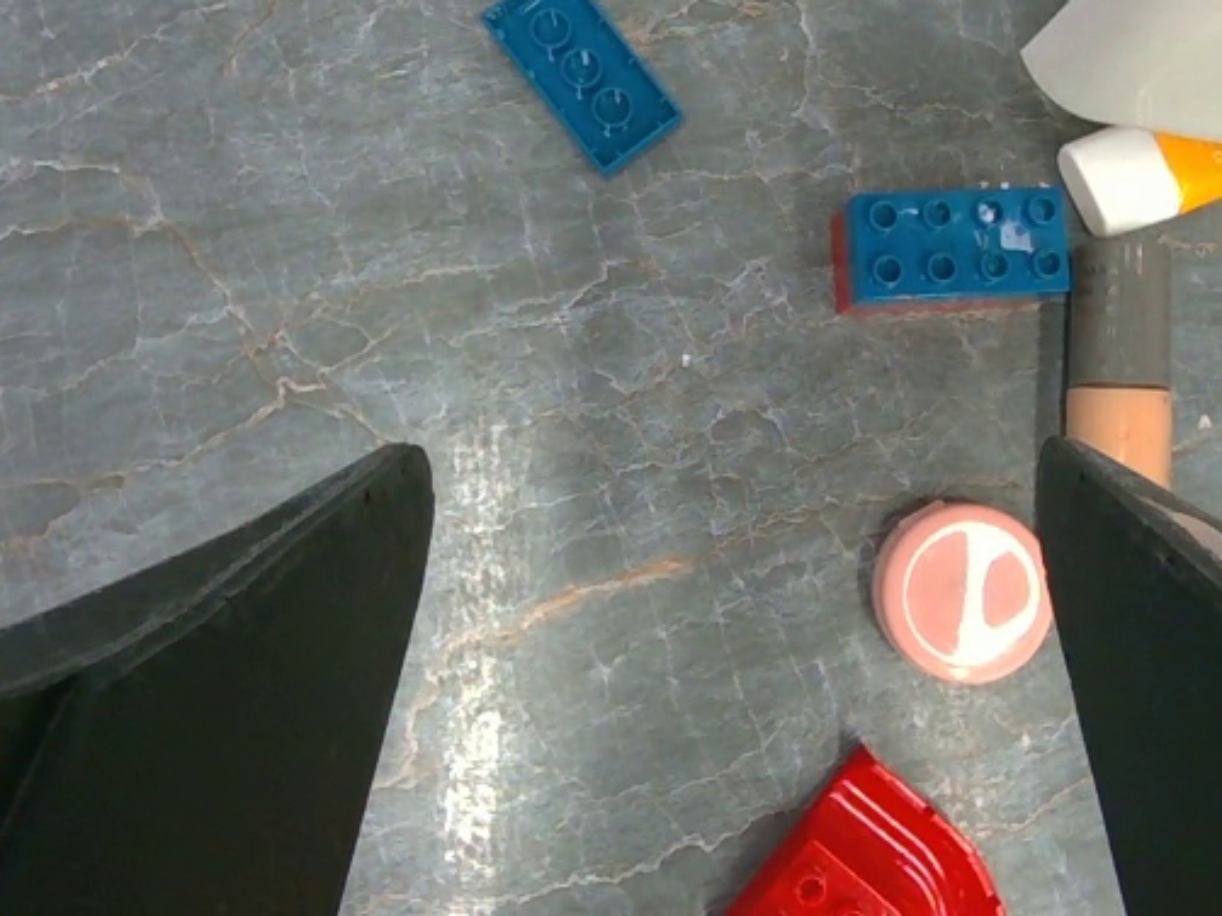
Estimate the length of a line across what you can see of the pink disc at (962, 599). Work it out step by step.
Physical size ≈ 5.3 cm
Opposite edges: (962, 504), (962, 681)
Size in the image = 681 − 504 = 177 px
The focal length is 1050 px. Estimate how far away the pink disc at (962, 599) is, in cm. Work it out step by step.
Depth = focal length × physical size ÷ size in the image = 1050 × 5.3 ÷ 177 = 31.4 cm
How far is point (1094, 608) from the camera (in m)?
0.125
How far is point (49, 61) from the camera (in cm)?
32.6
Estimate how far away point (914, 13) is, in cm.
35.5
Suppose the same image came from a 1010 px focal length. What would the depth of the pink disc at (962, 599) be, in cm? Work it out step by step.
Depth = focal length × physical size ÷ size in the image = 1010 × 5.3 ÷ 177 = 30.2 cm
